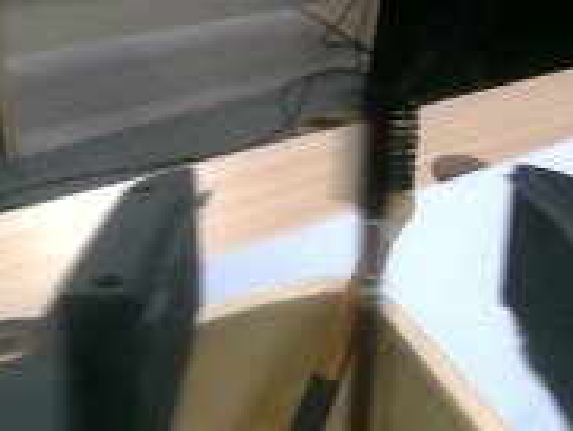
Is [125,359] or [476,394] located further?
[476,394]

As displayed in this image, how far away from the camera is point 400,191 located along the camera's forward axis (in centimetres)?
16.1

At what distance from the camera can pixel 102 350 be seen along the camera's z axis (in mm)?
73

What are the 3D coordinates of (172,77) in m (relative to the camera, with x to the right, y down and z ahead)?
(-0.299, -0.363, 1.788)

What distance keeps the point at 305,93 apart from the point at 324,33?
0.21m

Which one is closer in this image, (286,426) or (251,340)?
(251,340)

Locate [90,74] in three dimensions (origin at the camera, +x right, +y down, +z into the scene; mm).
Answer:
(-479, -345, 1659)

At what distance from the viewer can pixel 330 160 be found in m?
0.45

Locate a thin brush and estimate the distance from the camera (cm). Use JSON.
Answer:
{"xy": [362, 286], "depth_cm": 16.7}

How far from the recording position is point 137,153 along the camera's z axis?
1.62 metres

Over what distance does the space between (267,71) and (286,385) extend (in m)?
1.82

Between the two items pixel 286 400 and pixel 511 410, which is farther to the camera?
pixel 511 410

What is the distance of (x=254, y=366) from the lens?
174 millimetres

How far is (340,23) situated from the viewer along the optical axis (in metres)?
1.99

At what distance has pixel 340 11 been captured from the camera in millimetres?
1965

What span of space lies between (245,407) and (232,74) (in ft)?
5.79

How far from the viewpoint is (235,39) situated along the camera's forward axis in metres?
1.89
